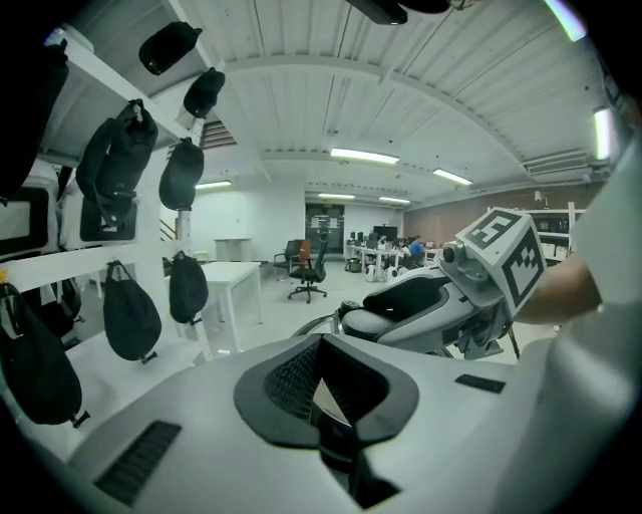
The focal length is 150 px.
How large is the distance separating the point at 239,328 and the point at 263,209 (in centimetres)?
334.9

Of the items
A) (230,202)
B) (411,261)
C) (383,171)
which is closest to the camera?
(383,171)

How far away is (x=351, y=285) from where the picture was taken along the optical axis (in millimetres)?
3336

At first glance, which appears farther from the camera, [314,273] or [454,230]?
[454,230]

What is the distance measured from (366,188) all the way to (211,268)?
4.940 m

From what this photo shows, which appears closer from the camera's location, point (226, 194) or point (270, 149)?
point (270, 149)

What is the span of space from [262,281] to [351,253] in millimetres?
2927

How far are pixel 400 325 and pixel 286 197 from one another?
4504 mm

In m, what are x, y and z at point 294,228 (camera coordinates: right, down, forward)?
(-0.693, -0.861, 4.228)

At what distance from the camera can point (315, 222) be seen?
473.9 cm

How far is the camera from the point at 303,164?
3342mm

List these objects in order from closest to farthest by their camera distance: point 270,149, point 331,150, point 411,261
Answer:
point 331,150, point 270,149, point 411,261

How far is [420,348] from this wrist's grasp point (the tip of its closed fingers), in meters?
0.085

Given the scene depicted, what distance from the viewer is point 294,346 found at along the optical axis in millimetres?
83

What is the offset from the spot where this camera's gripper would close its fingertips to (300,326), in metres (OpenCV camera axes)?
(-0.232, 0.779, 1.642)

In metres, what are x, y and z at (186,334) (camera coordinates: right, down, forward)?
(-0.581, 0.334, 0.496)

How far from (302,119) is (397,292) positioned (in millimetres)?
2800

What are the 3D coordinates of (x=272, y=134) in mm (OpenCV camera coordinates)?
(-827, -2227, 2195)

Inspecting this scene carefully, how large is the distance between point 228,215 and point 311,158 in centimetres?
276.8

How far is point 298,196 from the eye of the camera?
418.1cm

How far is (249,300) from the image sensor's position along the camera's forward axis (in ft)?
7.885

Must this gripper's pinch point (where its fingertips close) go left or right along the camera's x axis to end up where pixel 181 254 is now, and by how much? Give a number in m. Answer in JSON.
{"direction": "left", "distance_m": 0.489}

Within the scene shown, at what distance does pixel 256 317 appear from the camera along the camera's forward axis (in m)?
1.898

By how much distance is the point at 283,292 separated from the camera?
285.1 centimetres

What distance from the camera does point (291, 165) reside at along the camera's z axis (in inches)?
133.24

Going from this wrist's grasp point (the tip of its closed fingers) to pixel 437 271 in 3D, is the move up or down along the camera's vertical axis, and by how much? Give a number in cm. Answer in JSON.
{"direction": "up", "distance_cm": 3.7}

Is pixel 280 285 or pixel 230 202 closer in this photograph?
pixel 280 285
